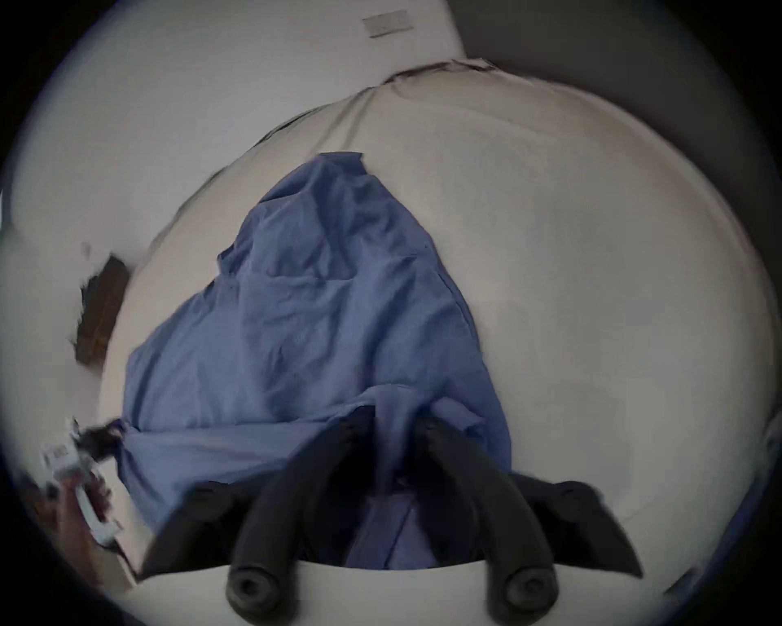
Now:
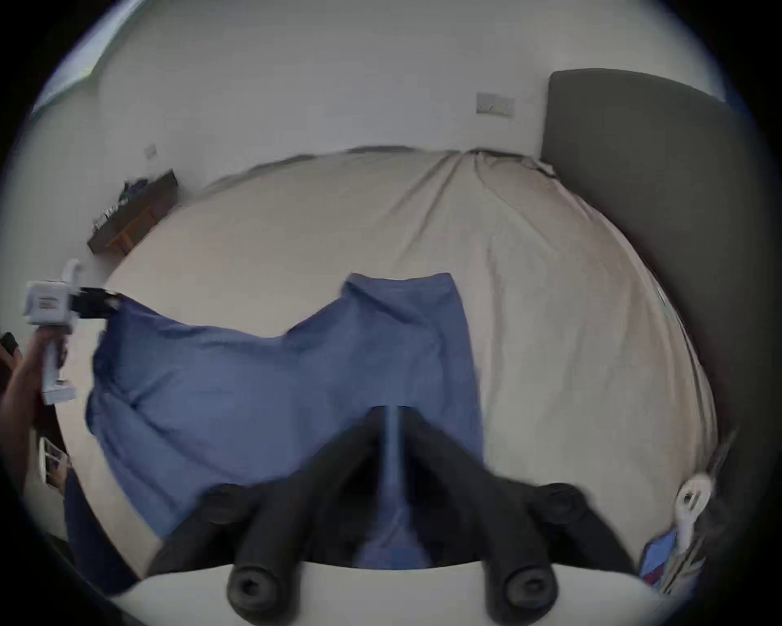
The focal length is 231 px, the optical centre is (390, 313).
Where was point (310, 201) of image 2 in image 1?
[216, 217]
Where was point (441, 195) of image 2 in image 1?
[357, 130]
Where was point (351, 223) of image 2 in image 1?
hidden
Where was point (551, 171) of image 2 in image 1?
[485, 64]
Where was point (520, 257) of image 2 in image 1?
[496, 156]
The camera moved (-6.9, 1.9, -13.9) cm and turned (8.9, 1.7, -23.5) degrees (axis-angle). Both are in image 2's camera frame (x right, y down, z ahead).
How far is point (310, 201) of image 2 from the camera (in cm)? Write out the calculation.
In image 1: (216, 217)
Lens distortion: too large to triangulate
Estimated depth ≈ 53.3 cm
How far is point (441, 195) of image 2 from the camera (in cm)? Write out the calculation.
In image 1: (357, 130)
Lens distortion: too large to triangulate
Estimated depth ≈ 49.8 cm
